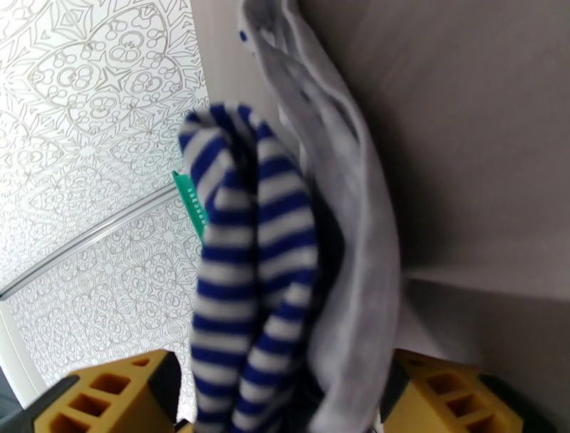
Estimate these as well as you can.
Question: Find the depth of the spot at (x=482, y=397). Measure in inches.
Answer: 2.0 in

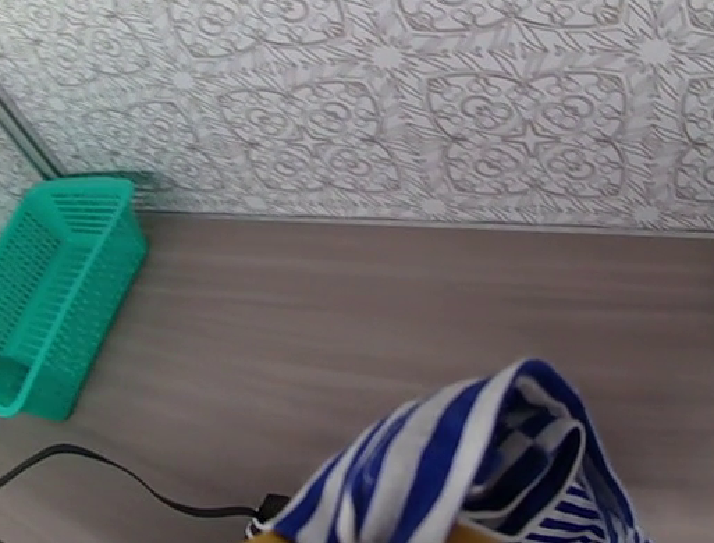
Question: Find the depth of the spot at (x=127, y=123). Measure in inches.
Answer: 27.6 in

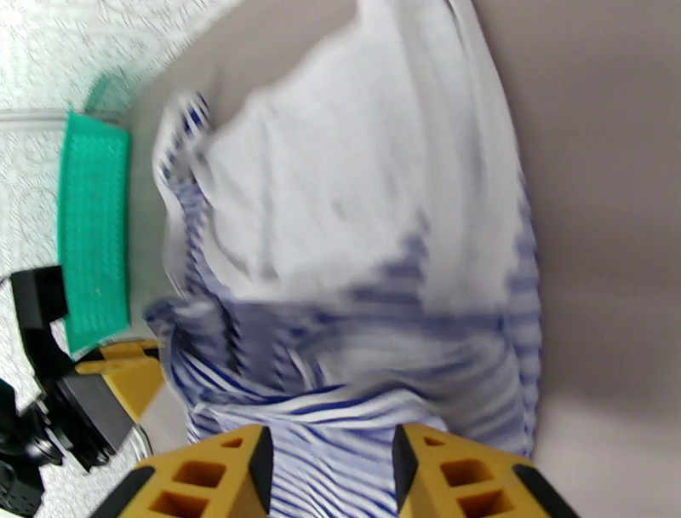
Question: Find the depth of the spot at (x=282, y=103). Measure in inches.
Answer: 6.9 in

